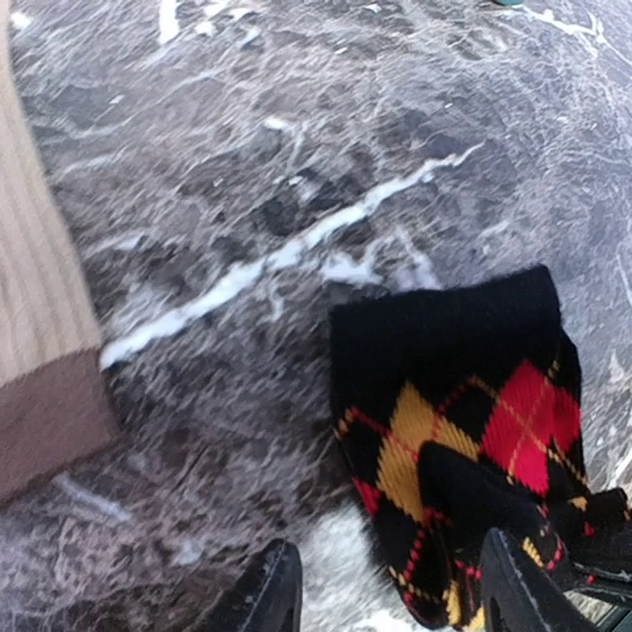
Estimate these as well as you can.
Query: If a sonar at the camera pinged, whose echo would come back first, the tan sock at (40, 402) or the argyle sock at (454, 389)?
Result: the tan sock
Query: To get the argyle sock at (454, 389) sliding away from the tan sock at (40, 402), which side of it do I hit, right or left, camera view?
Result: left
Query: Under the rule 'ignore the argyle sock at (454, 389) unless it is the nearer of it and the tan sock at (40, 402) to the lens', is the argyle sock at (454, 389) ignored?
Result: yes
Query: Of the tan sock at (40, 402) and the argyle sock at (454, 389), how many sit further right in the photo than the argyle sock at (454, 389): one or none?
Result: none
